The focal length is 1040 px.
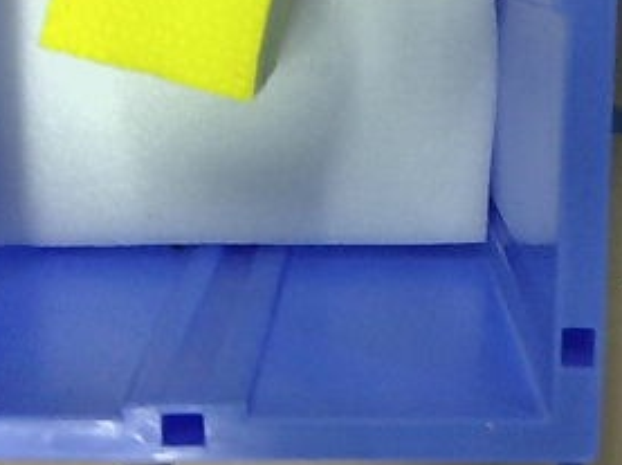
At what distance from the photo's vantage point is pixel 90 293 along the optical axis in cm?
31.9

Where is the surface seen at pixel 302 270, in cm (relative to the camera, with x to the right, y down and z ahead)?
(-0.3, 1.2, 33.0)

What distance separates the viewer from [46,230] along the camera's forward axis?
0.343m

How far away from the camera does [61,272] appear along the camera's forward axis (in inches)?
13.07

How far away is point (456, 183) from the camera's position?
33.0 centimetres

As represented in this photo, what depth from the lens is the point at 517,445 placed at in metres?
0.257

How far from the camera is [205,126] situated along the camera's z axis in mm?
333

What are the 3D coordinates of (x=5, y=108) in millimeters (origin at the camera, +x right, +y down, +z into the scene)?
(-95, -39, 333)

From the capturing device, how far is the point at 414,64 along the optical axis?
323 mm

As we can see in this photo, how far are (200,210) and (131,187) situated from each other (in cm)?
2.3

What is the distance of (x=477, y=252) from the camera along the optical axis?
0.335 metres

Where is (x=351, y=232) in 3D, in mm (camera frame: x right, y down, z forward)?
(13, 0, 336)

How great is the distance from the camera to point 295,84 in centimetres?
32.7
